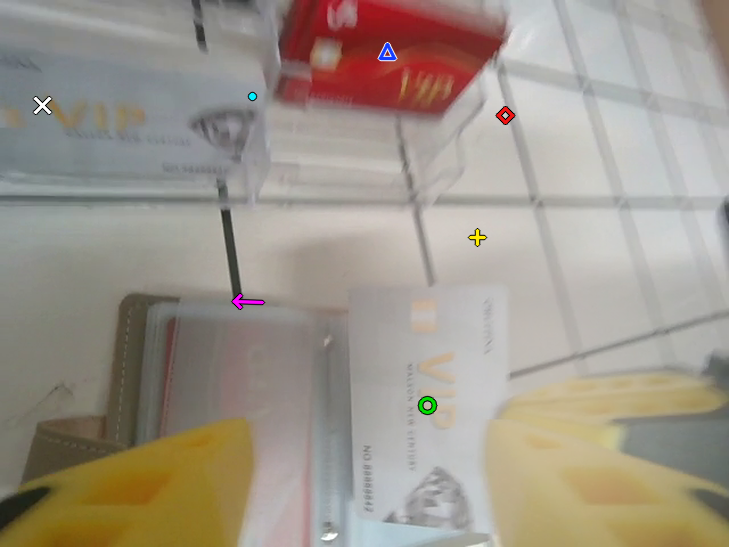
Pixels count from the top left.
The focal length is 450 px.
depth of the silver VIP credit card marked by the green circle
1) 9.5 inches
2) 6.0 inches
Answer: 2)
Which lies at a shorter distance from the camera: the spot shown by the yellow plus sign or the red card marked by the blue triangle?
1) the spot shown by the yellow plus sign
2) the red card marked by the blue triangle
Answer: 2)
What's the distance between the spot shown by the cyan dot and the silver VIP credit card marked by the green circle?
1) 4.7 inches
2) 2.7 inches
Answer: 1)
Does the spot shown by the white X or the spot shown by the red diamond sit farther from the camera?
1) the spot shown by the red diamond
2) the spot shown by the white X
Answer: 1)
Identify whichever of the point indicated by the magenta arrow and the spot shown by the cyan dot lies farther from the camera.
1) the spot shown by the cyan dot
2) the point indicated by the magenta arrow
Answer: 2)
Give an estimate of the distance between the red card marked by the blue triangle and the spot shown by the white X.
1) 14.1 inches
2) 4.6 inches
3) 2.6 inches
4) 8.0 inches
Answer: 2)
